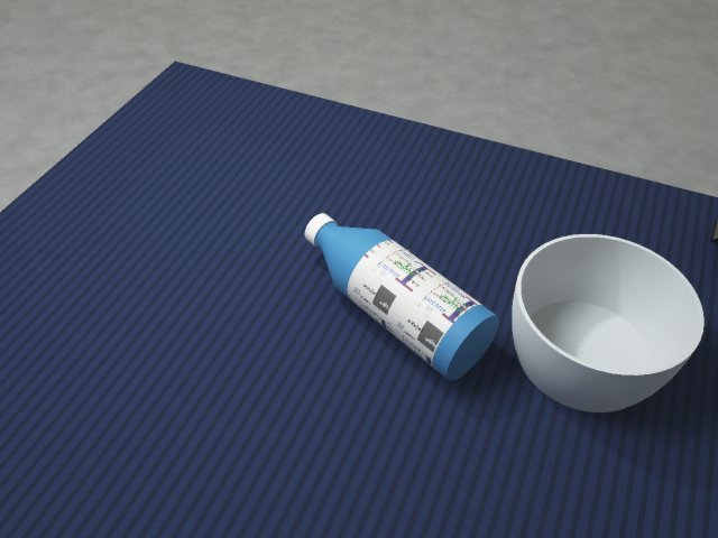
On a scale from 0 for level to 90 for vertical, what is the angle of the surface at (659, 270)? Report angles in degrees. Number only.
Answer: 88
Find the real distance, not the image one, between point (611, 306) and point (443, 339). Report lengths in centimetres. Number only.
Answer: 18
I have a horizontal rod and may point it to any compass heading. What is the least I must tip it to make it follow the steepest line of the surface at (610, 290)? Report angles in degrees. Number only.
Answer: 75
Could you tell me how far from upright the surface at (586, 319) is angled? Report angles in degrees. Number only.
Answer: 90
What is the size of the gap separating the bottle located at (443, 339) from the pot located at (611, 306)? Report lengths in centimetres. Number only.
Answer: 1
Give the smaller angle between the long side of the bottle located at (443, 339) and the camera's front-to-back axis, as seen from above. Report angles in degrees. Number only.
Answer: 43
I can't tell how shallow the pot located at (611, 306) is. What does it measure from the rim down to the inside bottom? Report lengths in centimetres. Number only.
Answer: 7
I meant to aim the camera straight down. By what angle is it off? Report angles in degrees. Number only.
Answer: 42
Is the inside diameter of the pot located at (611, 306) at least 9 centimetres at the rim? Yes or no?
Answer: yes
